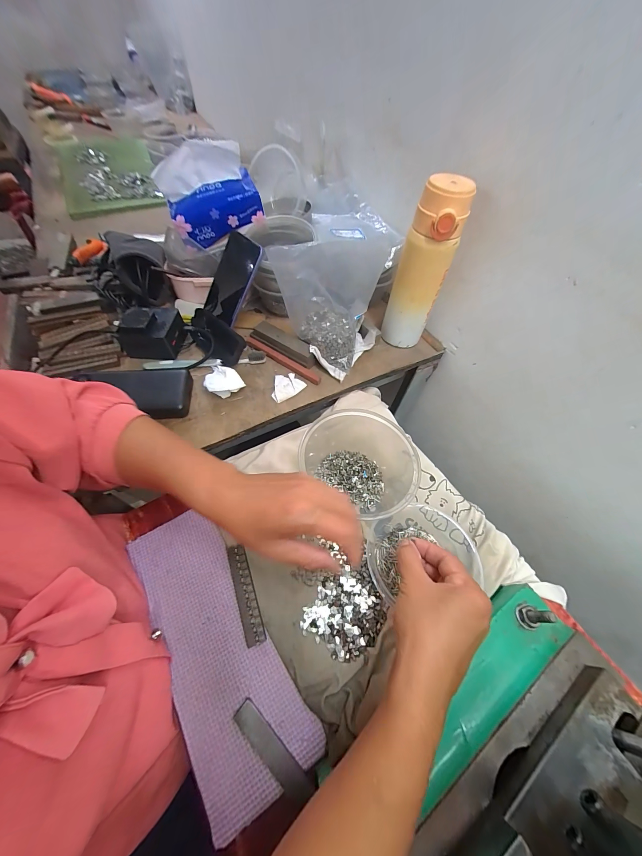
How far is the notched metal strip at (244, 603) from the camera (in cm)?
30.9
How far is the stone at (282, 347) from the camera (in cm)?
45.6
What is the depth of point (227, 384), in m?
0.410
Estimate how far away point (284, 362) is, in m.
0.447
